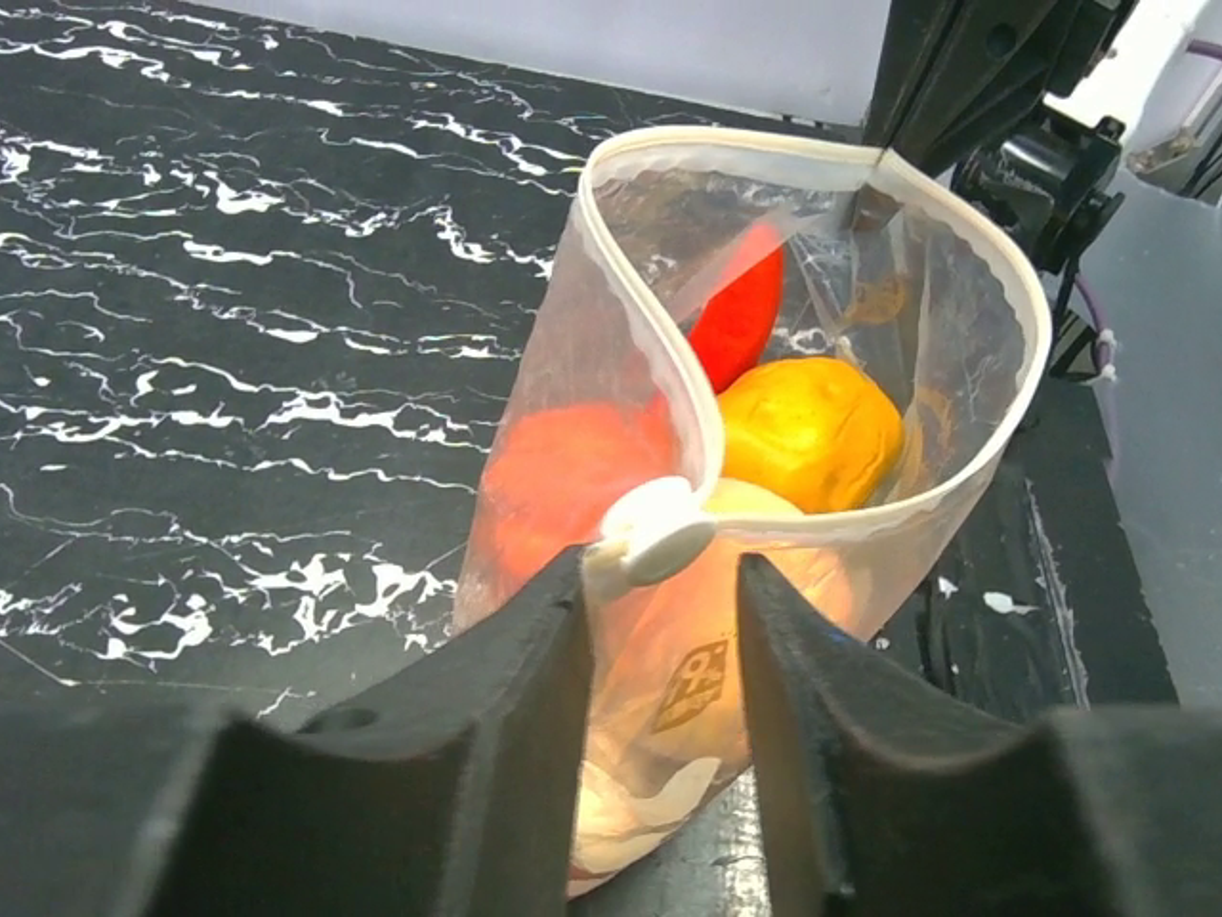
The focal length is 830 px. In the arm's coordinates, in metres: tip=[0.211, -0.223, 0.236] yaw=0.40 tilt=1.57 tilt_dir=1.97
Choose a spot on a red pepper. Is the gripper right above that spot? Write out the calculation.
Red pepper: pixel (728, 335)
Spot straight below the gripper: (663, 564)
Error right in the image ≈ 0.030 m
Error up in the image ≈ 0.130 m
Image right, in the arm's axes = (cos(yaw), sin(yaw)) = (cos(0.40), sin(0.40)) = (0.921, 0.389)
Image up, in the arm's axes = (-sin(yaw), cos(yaw)) = (-0.389, 0.921)
Move = error right * image right + error up * image up = 0.030 * (0.921, 0.389) + 0.130 * (-0.389, 0.921) = (-0.023, 0.131) m
Goal = tip + move = (0.211, -0.223) + (-0.023, 0.131) = (0.188, -0.092) m
Length of the move = sqrt((-0.023)^2 + 0.131^2) = 0.133 m
Lined up (within 0.02 m)? 0.133 >= 0.02, so no
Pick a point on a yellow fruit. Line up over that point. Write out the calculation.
Yellow fruit: pixel (812, 419)
Spot straight below the gripper: (663, 564)
Error right in the image ≈ 0.057 m
Error up in the image ≈ 0.099 m
Image right, in the arm's axes = (cos(yaw), sin(yaw)) = (cos(0.40), sin(0.40)) = (0.921, 0.389)
Image up, in the arm's axes = (-sin(yaw), cos(yaw)) = (-0.389, 0.921)
Move = error right * image right + error up * image up = 0.057 * (0.921, 0.389) + 0.099 * (-0.389, 0.921) = (0.014, 0.113) m
Goal = tip + move = (0.211, -0.223) + (0.014, 0.113) = (0.225, -0.110) m
Length of the move = sqrt(0.014^2 + 0.113^2) = 0.114 m
Already lined up (within 0.02 m)? 0.114 >= 0.02, so no
